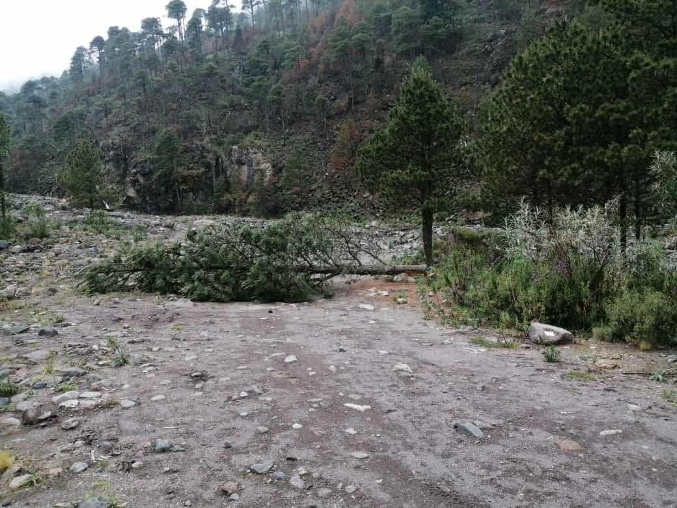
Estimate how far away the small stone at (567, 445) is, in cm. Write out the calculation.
Endpoints: (555, 442), (581, 448)
Actual span ≈ 18.3 cm
Apparent span = √((581 - 555)² + (448 - 442)²) = 27 px
Focal length ≈ 450 px
Depth = focal length · actual span / apparent span = 450 · 18.3 / 27 = 305.0 cm
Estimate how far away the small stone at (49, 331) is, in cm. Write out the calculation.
Endpoints: (37, 332), (58, 332)
Actual span ≈ 27.9 cm
Apparent span = 58 - 37 = 21 px
Depth = focal length · actual span / apparent span = 450 · 27.9 / 21 = 597.9 cm
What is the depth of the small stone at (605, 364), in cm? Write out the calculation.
Endpoints: (594, 363), (618, 365)
Actual span ≈ 27.6 cm
Apparent span = √((618 - 594)² + (365 - 363)²) = 24 px
Depth = focal length · actual span / apparent span = 450 · 27.6 / 24 = 517.5 cm
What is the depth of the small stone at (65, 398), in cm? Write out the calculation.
Endpoints: (52, 400), (79, 393)
Actual span ≈ 24.7 cm
Apparent span = √((79 - 52)² + (400 - 393)²) = 28 px
Depth = focal length · actual span / apparent span = 450 · 24.7 / 28 = 397.0 cm
